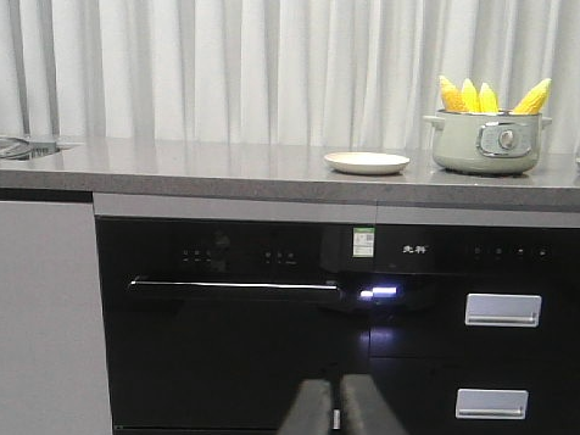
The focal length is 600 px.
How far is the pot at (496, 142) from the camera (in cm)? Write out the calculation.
Physical span ≈ 23.1 cm
Edges: (433, 141), (539, 144)
Span in pixels = √((539 - 433)² + (144 - 141)²) = 106 px
Depth = focal length × physical span / span in pixels = 600 × 23.1 / 106 = 130.8 cm
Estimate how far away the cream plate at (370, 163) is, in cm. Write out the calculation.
Physical span ≈ 17.0 cm
Edges: (329, 163), (407, 163)
Span in pixels = 407 - 329 = 78 px
Depth = focal length × physical span / span in pixels = 600 × 17.0 / 78 = 130.8 cm
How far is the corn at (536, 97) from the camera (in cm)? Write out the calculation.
Physical span ≈ 9.0 cm
Edges: (523, 113), (550, 82)
Span in pixels = √((550 - 523)² + (113 - 82)²) = 41 px
Depth = focal length × physical span / span in pixels = 600 × 9.0 / 41 = 131.7 cm
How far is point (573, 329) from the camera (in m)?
1.35
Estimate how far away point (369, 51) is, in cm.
174.3
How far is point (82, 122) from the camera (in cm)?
180.4
